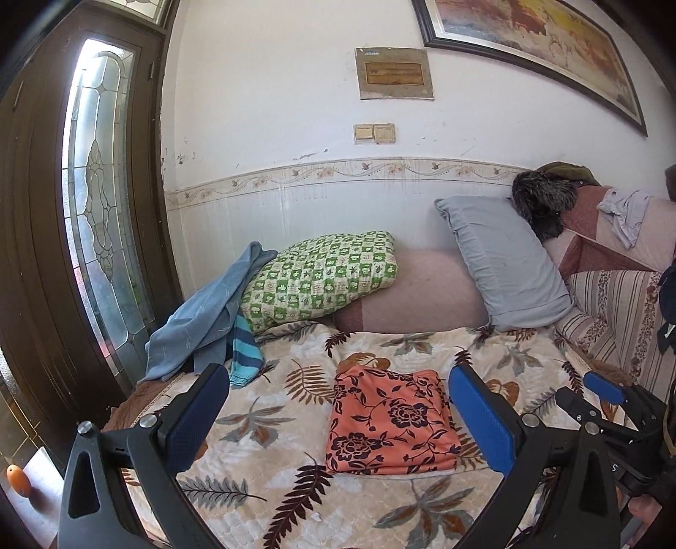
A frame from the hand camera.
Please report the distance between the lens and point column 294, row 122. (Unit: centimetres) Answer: 95.4
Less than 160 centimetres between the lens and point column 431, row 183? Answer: Yes
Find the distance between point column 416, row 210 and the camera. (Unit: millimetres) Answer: 1033
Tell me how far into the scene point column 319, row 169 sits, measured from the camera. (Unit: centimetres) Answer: 102.1
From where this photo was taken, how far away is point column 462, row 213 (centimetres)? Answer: 84.9
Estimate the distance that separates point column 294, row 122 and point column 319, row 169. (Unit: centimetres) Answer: 25.6
